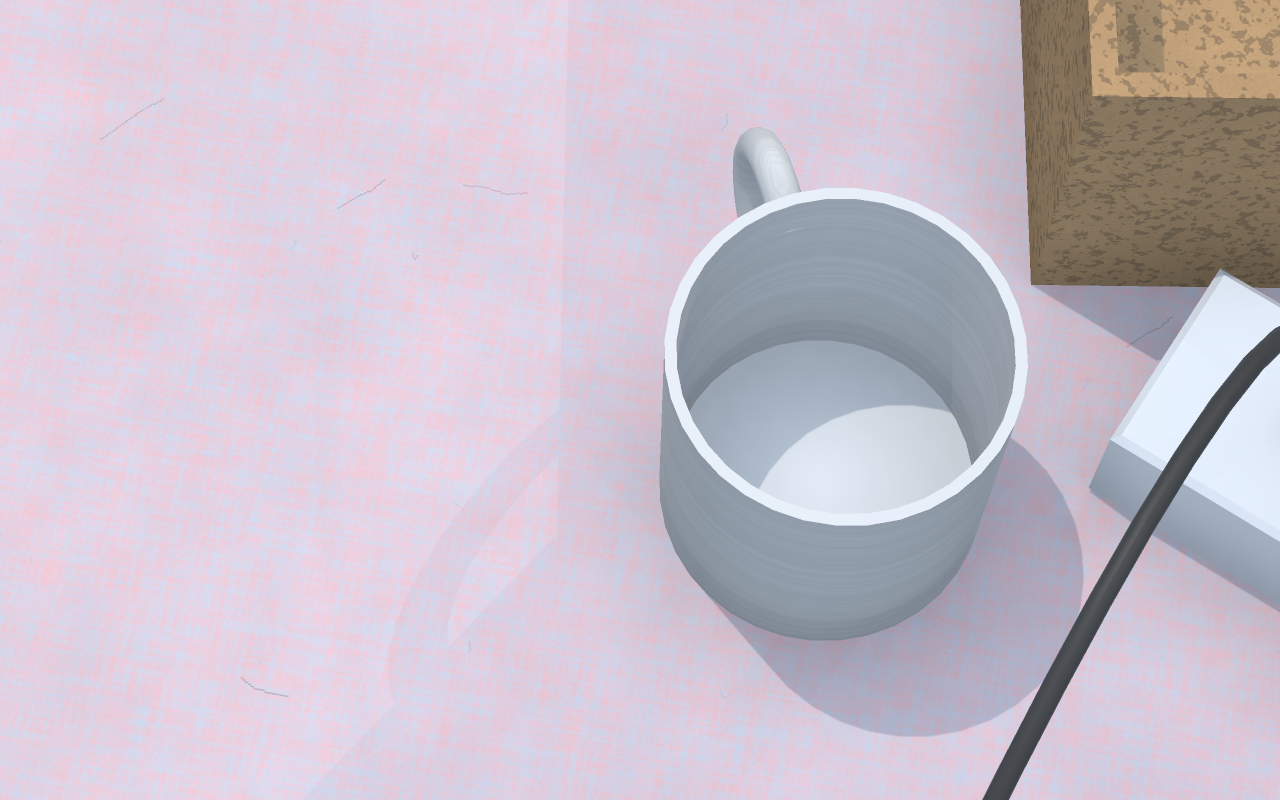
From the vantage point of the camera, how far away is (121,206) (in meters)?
0.863

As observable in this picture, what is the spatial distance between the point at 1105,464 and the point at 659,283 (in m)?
0.138

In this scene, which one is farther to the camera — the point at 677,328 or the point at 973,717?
the point at 973,717

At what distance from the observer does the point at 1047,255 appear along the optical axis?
0.837 m

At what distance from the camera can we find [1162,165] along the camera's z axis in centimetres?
78.1

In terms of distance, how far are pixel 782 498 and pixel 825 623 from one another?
4.3 cm

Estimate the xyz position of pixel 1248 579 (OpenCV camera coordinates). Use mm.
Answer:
(166, 49, 820)

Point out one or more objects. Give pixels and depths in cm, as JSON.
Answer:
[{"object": "mug", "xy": [833, 403], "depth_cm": 83.9}]

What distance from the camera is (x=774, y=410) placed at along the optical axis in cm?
83.8

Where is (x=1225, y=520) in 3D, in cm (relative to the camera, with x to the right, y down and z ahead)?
(15.5, 3.2, 79.6)

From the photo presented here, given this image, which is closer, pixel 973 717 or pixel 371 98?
pixel 973 717

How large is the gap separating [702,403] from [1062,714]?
131mm

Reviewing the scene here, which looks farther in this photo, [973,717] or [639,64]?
[639,64]

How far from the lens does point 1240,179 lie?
0.789 m

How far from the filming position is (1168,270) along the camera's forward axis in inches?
33.30

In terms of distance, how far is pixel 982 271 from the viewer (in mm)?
752

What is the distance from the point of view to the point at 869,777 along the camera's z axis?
0.805 meters

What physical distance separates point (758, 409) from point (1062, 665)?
0.268 metres
